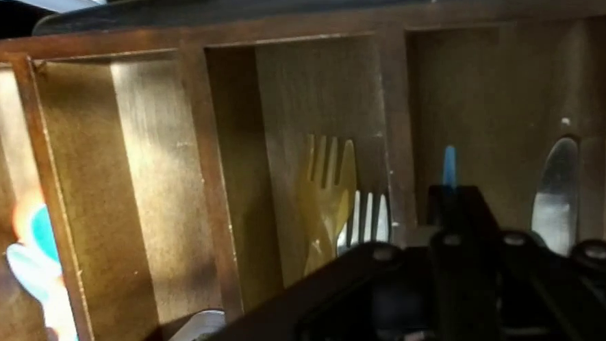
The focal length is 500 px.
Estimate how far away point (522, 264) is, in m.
0.116
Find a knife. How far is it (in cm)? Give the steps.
Pixel: (556, 194)
Edge pixels: (536, 194), (577, 196)
Apparent span = √((577 - 536)² + (196 - 194)²) = 41 px
Physical span ≈ 1.5 cm
Depth = focal length · physical span / apparent span = 500 · 1.5 / 41 = 18.3 cm
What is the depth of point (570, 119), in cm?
18.9
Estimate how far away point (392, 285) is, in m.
0.117
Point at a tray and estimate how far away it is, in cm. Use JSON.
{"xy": [316, 29], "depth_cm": 17.6}
